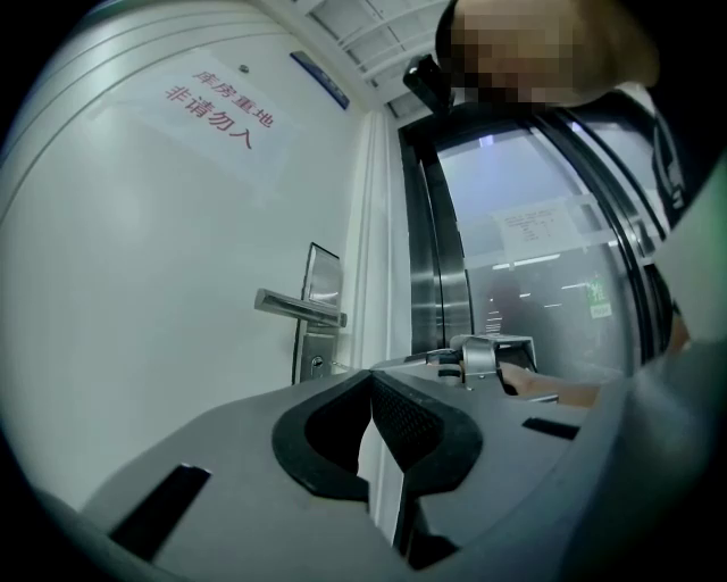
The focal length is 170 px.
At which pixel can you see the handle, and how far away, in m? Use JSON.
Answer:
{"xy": [299, 305], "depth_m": 0.183}

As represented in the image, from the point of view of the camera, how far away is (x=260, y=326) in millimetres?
205

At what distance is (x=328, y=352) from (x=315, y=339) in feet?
0.120

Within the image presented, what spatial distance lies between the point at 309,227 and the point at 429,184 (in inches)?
32.78

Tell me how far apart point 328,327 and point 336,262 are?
129 mm

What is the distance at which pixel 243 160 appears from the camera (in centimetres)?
19.4

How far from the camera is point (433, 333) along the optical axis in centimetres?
54.5

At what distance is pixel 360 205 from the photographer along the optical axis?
0.394m

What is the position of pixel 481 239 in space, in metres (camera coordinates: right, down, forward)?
(0.469, -0.207, 0.603)

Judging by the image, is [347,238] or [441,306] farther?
[441,306]

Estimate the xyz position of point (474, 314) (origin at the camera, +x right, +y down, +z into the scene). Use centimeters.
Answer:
(38.7, 8.6, 54.6)

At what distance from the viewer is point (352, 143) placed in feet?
1.517

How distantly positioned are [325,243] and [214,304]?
8.44 inches

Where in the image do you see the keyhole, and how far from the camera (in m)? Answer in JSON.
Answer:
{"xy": [317, 365], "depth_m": 0.256}

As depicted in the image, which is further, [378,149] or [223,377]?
[378,149]

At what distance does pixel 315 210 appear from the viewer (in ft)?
1.014

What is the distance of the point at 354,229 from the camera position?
0.374 metres

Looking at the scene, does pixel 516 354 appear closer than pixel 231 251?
Yes

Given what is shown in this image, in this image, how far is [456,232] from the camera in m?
0.669
